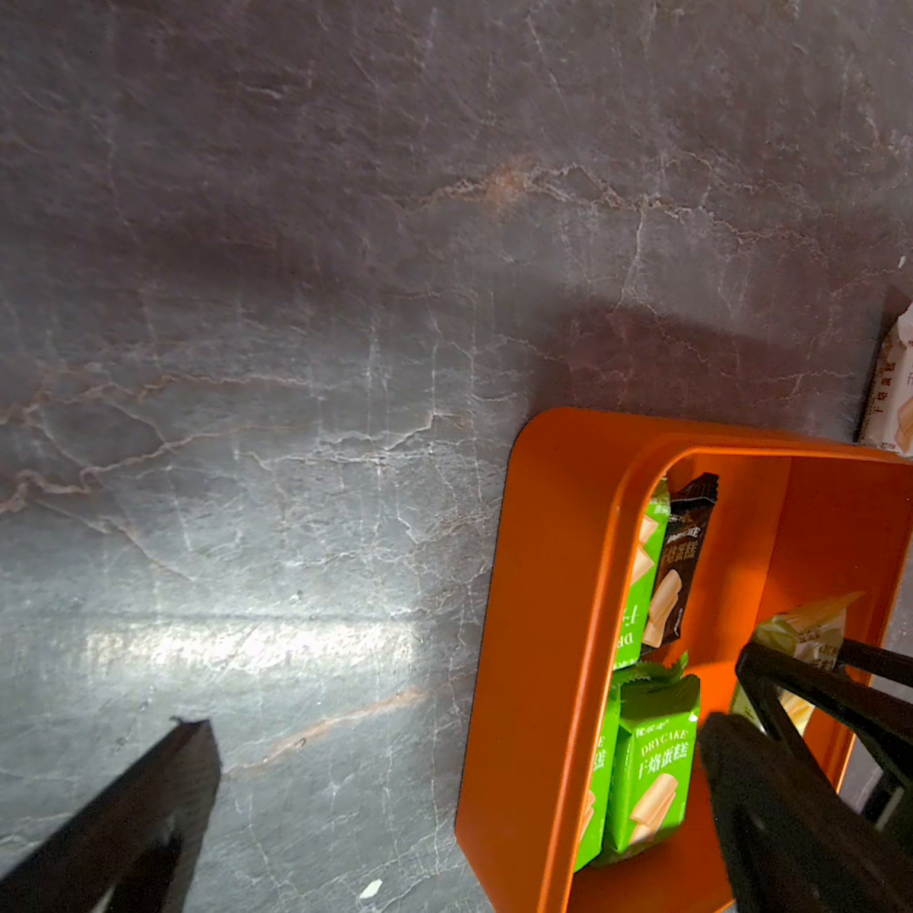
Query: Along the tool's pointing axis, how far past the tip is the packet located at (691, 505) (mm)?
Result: 116 millimeters.
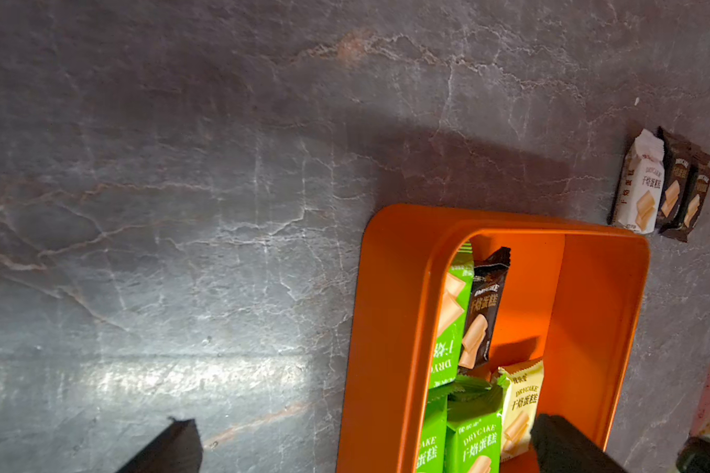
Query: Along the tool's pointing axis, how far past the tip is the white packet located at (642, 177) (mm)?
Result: 228 millimeters.
